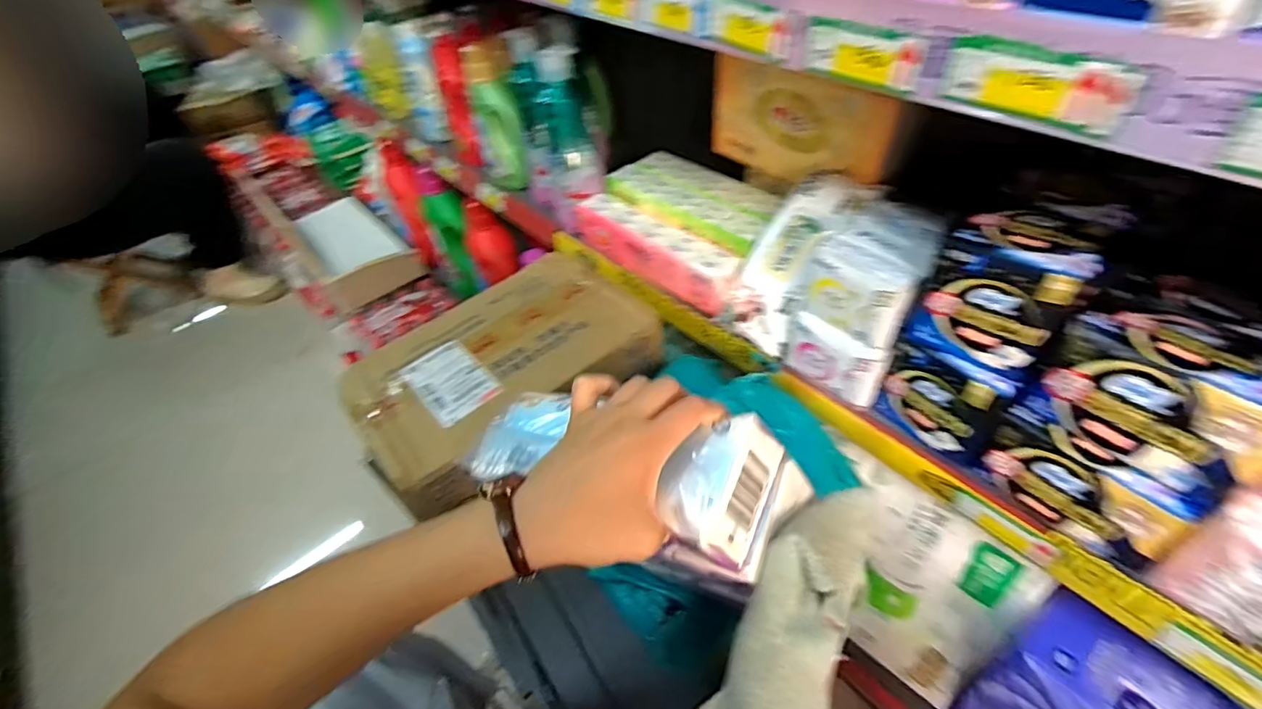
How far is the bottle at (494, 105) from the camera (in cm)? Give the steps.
Opposite edges: (480, 40), (514, 190)
Actual size ≈ 26.4 cm
Size in pixels = √((514 - 480)² + (190 - 40)²) = 154 px
Focal length ≈ 560 px
Depth = focal length × actual size / size in pixels = 560 × 26.4 / 154 = 96.0 cm
